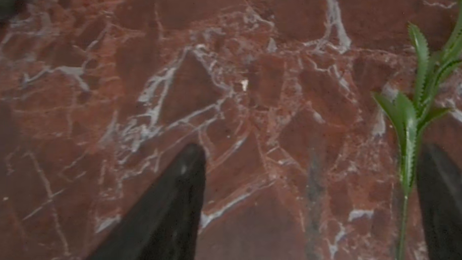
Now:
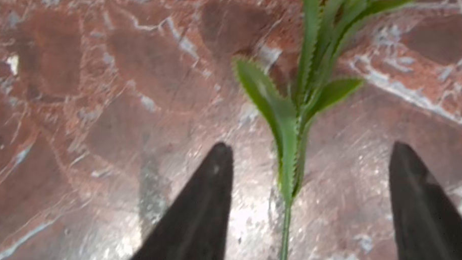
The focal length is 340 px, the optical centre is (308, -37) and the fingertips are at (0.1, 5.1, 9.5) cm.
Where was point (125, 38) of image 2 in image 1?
[308, 74]
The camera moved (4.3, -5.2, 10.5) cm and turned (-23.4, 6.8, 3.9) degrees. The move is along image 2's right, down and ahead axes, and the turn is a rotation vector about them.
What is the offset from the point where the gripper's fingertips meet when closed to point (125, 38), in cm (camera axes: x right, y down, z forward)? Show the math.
Same point in image 1: (308, 74)
Lens distortion: small
With the camera's turn undone = (308, 74) rotated by (23.4, -6.8, -3.9) degrees = (270, -67)
Disparity in x = 270 - 125 = 145 px
Pixels from centre = 270 - 308 = -38 px
Depth = (focal length * move right - pixels from centre * move ahead) / disparity = (340 * 4.3 - (-38) * 10.5) / 145 = (1462 - (-399)) / 145 = 1861 / 145 = 12.8 cm
Right of the camera: about -6.9 cm
Down from the camera: about 2.6 cm
From the fingertips = (right, down, depth) - fingertips = (-6.9, 2.6, 12.8) - (0.1, 5.1, 9.5) = (-7.0, -2.5, 3.3) cm
Would closing now pinch that exact spot? no
